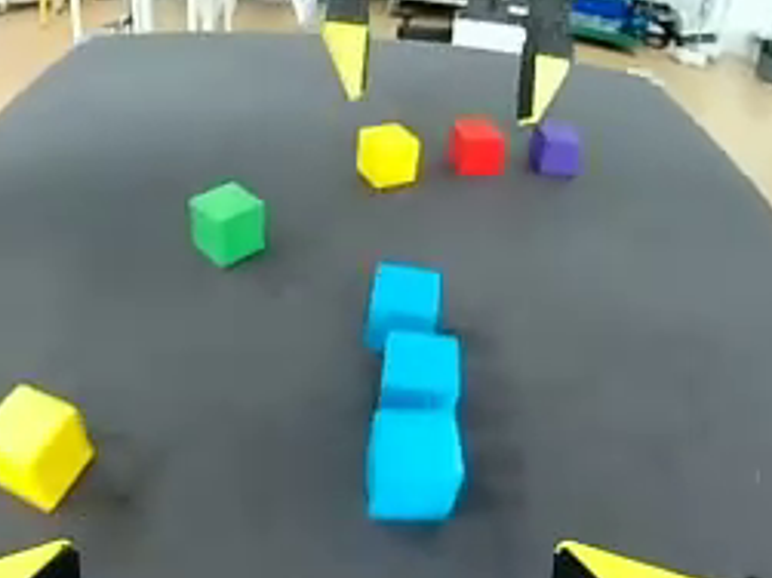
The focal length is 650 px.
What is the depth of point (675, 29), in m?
3.67
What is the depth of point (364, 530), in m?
0.23
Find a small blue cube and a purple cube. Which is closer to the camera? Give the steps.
Small blue cube: at (413, 441), depth ≈ 22.8 cm
Purple cube: at (555, 139), depth ≈ 44.1 cm
Depths: 22.8 < 44.1
Closer: small blue cube
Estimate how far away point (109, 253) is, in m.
0.35
